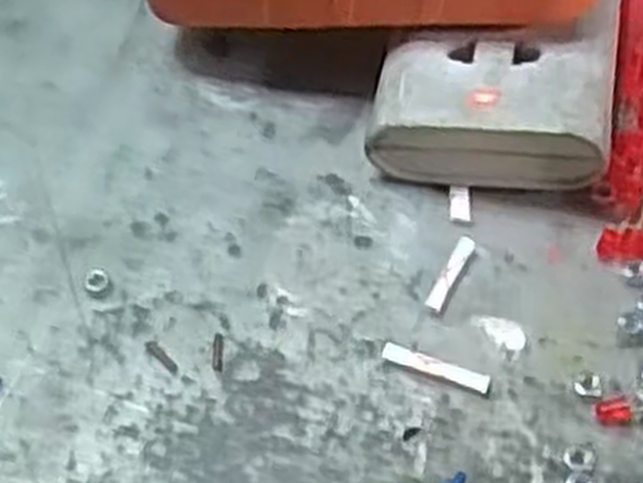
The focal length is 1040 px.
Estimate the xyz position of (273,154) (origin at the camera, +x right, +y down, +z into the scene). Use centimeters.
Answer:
(-1.4, -2.5, 30.1)

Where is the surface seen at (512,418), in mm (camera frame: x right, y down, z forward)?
(47, 44, 259)

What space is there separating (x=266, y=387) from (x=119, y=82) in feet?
0.357

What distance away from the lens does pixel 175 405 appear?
0.855 feet

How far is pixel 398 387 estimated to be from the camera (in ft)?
0.862

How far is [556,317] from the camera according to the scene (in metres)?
0.274

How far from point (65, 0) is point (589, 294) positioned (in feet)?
0.611

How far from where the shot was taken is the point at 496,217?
28.9 cm

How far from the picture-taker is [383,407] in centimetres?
26.0

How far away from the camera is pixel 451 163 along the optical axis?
28.2 centimetres

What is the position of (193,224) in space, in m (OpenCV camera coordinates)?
(-0.035, -0.005, 0.288)

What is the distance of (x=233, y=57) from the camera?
1.046ft

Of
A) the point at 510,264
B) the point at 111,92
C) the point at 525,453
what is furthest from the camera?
the point at 111,92

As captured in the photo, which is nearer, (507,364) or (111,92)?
(507,364)

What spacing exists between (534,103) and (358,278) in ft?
0.210

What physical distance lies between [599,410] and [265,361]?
0.084m

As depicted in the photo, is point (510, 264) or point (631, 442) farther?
point (510, 264)

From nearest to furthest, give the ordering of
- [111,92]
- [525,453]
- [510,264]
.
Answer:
1. [525,453]
2. [510,264]
3. [111,92]

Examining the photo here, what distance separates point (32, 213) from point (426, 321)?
0.113m

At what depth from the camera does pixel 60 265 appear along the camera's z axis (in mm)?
282

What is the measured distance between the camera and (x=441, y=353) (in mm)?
267

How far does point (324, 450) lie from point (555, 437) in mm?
57

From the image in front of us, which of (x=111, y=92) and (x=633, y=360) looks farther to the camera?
(x=111, y=92)
